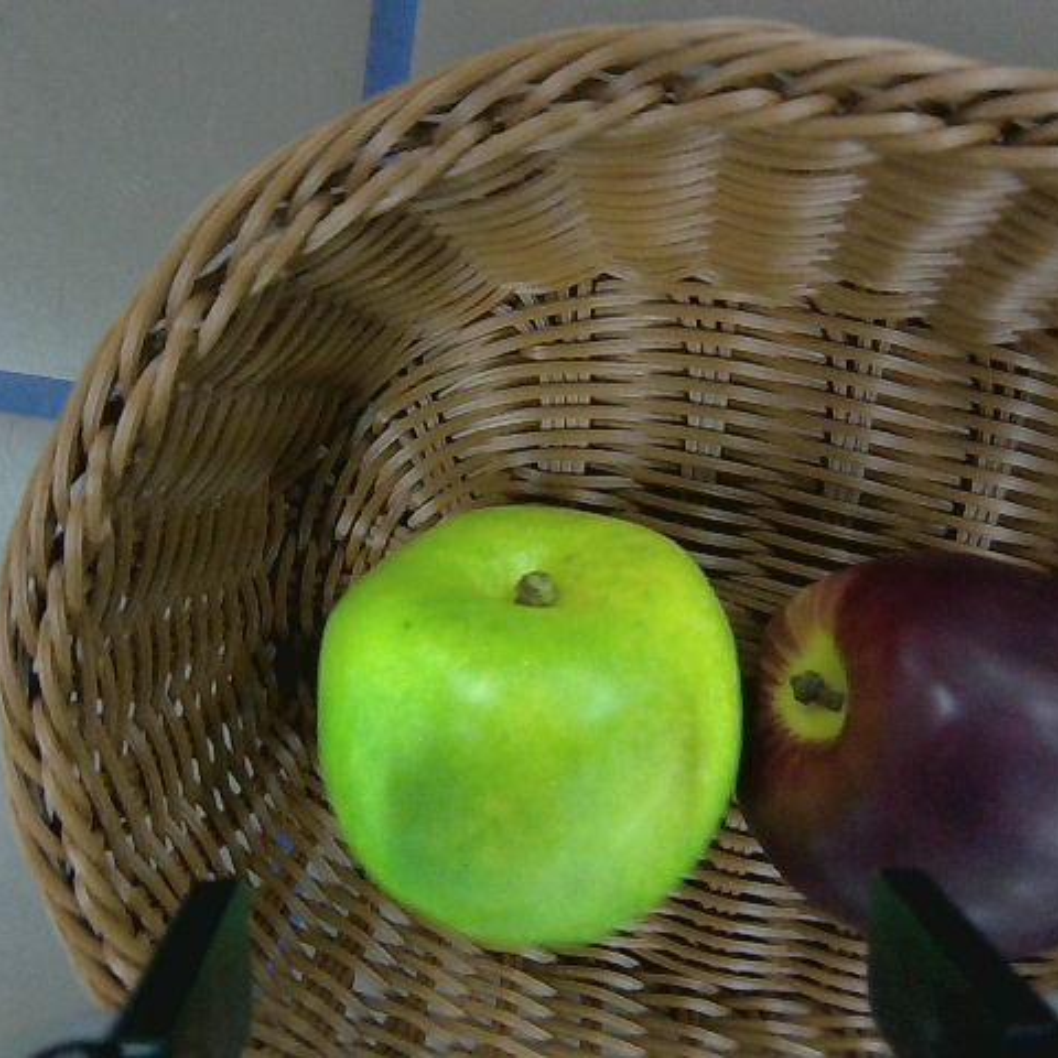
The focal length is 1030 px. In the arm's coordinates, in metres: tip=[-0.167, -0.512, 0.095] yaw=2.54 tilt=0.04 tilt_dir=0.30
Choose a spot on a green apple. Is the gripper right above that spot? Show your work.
Green apple: pixel (474, 816)
Where the gripper would land: (534, 713)
Error right in the picture ≈ -0.013 m
Error up in the picture ≈ 0.005 m (measured in the arm's xy plane; from this camera angle, the point appears below the landing spot)
Picture right, in the arm's axes = (cos(yaw), sin(yaw)) = (cos(2.54), sin(2.54)) = (-0.824, 0.566)
Picture up, in the arm's axes = (-sin(yaw), cos(yaw)) = (-0.566, -0.824)
Move = error right × picture right + error up × picture up = -0.013 × (-0.824, 0.566) + 0.005 × (-0.566, -0.824) = (0.008, -0.011) m
Target = tip + move = (-0.167, -0.512) + (0.008, -0.011) = (-0.159, -0.523) m
Distance to move = √(0.008² + (-0.011)²) = 0.014 m
Lined up (within 0.02 m)? 0.014 < 0.02, so yes
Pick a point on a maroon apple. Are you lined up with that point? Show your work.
Maroon apple: pixel (959, 721)
Where the gripper would land: (534, 713)
Error right in the picture ≈ 0.075 m
Error up in the picture ≈ 0.018 m
Picture right, in the arm's axes = (cos(yaw), sin(yaw)) = (cos(2.54), sin(2.54)) = (-0.824, 0.566)
Picture up, in the arm's axes = (-sin(yaw), cos(yaw)) = (-0.566, -0.824)
Move = error right × picture right + error up × picture up = 0.075 × (-0.824, 0.566) + 0.018 × (-0.566, -0.824) = (-0.072, 0.028) m
Target = tip + move = (-0.167, -0.512) + (-0.072, 0.028) = (-0.239, -0.484) m
Distance to move = √((-0.072)² + 0.028²) = 0.077 m
Lined up (within 0.02 m)? 0.077 ≥ 0.02, so no
